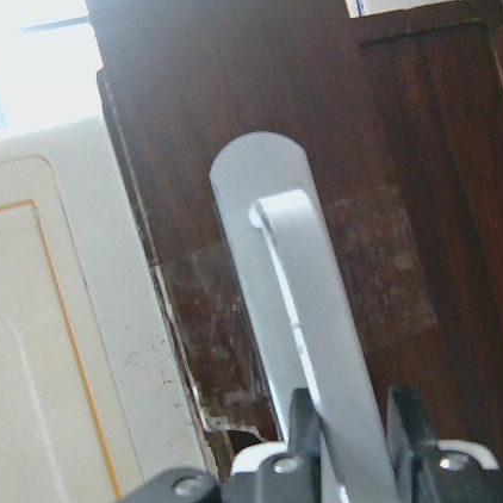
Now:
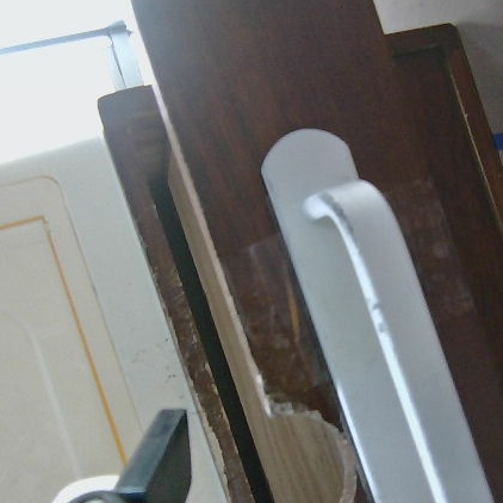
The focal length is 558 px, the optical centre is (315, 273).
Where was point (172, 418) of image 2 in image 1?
on the gripper
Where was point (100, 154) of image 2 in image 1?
[97, 133]
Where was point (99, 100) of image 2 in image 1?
[96, 73]
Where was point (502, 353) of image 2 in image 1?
out of view
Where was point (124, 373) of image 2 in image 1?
[116, 376]
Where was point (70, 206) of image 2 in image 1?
[62, 190]
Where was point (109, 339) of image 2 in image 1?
[100, 338]
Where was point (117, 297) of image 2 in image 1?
[110, 292]
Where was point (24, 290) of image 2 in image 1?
[9, 281]
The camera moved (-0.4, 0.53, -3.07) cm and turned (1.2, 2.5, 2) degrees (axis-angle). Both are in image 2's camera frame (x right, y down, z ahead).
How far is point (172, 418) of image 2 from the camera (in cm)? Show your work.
Same point in image 1: it moves with the camera, so can't triangulate
Estimated depth ≈ 13.3 cm
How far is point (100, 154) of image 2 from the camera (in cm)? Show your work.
Same point in image 1: (97, 133)
Lens distortion: small
With the camera's turn undone = (97, 133) rotated by (-1.2, -2.5, -2) degrees = (65, 151)
Disparity in x = 65 - 100 = -35 px
Pixels from centre = 65 - 315 = -250 px
Depth = (focal length × move right - pixels from centre × move ahead) / disparity = (558 × (-0.4) - (-250) × (-3.07)) / (-35) = (-223.2 - 767.5) / (-35) = -990.7 / (-35) = 28.3 cm
